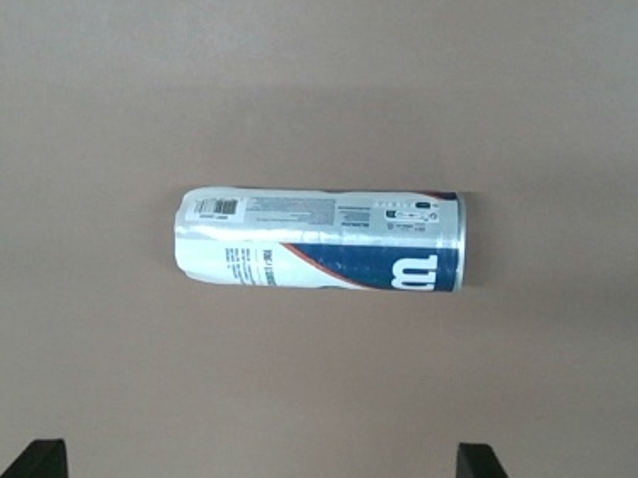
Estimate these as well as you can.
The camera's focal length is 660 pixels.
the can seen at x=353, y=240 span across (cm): 7
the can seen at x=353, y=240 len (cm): 21
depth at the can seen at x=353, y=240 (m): 0.46
